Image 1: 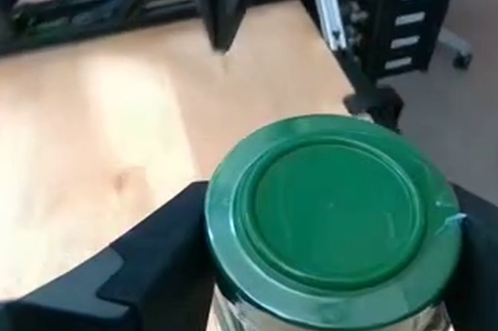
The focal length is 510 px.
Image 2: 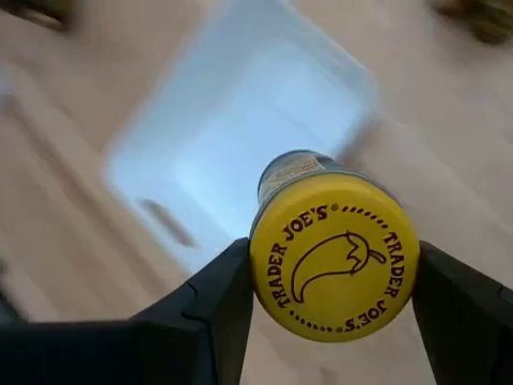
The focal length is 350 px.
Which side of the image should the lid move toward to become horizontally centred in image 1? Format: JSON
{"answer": "left"}
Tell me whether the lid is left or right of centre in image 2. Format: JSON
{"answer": "right"}
